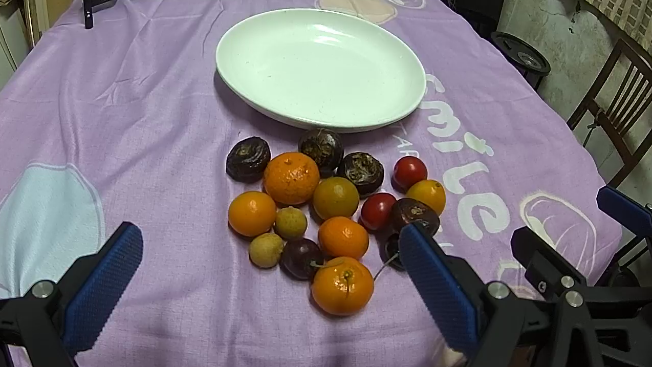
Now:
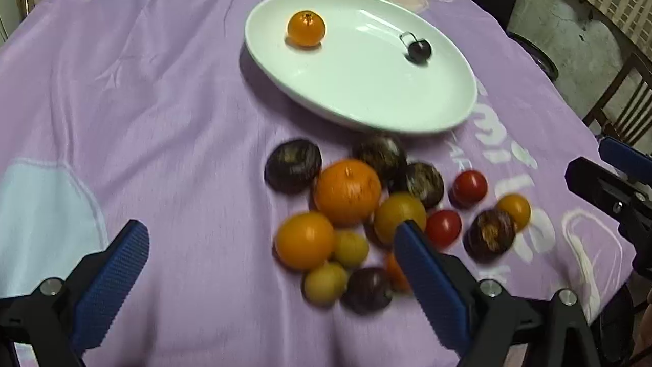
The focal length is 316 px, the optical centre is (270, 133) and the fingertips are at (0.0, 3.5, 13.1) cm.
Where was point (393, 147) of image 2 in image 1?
[330, 140]
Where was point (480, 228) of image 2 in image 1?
[411, 207]
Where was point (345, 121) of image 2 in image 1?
[294, 121]
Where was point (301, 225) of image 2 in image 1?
[246, 200]
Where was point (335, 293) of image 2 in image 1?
[272, 255]
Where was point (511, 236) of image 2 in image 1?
[435, 214]
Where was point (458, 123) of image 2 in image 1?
[402, 117]
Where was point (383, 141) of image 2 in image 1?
[321, 135]
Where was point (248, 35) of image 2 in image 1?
[217, 56]
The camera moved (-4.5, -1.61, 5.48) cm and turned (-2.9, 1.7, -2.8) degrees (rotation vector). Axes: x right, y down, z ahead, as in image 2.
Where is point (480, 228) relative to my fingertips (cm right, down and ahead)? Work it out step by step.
In image 1: (411, 207)
Lens distortion: too large to triangulate
Estimated depth ~ 18.4 cm
Right of the camera ~ 15.3 cm
Down from the camera ~ 6.9 cm
From the fingertips = (right, down, depth) - fingertips = (15.3, 6.9, 18.4) - (0.0, 3.5, 13.1) = (15.3, 3.4, 5.3) cm
Between the fingers? no
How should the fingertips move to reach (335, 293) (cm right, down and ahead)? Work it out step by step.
In image 1: (272, 255)
Lens distortion: too large to triangulate
Estimated depth ~ 15.9 cm
Right of the camera ~ 3.7 cm
Down from the camera ~ 9.0 cm
From the fingertips = (right, down, depth) - fingertips = (3.7, 9.0, 15.9) - (0.0, 3.5, 13.1) = (3.7, 5.5, 2.8) cm
Between the fingers? no
